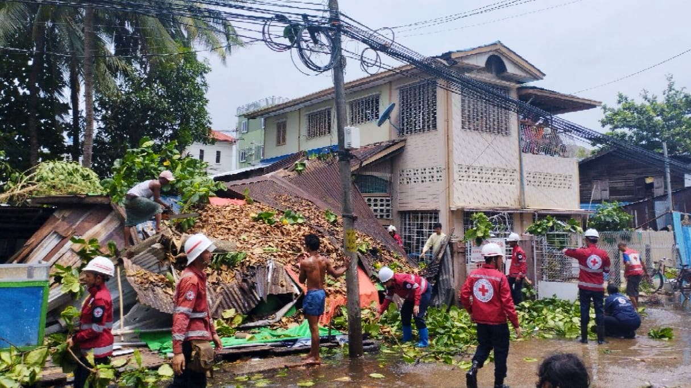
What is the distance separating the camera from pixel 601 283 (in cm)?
823

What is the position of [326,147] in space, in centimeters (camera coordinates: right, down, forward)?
(-65, -161, 1823)

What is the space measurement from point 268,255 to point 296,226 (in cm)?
189

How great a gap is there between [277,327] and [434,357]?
245cm

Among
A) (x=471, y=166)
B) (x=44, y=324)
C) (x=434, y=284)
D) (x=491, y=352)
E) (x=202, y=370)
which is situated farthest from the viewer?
(x=471, y=166)

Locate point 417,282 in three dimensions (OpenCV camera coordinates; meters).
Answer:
(1.08, 1.32, 7.88)

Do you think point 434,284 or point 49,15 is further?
point 49,15

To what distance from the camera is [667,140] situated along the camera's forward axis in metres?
26.3

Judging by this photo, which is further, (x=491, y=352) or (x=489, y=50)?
(x=489, y=50)

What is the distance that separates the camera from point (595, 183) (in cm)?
2631

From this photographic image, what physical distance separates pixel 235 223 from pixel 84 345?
5.90 m

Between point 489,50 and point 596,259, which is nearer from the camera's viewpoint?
point 596,259

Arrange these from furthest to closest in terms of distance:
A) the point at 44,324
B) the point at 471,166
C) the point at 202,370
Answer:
1. the point at 471,166
2. the point at 44,324
3. the point at 202,370

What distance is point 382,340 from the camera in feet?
27.6

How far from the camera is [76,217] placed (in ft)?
30.8

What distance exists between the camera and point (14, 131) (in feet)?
62.5

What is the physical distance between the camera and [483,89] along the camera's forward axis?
13.0m

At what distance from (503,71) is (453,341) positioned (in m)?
10.9

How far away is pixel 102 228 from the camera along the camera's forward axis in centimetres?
912

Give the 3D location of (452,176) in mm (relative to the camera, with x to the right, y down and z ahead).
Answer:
(3103, -493, 15273)

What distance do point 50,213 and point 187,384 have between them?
715cm

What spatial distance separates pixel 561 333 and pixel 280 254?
16.9ft

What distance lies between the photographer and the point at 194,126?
2152cm
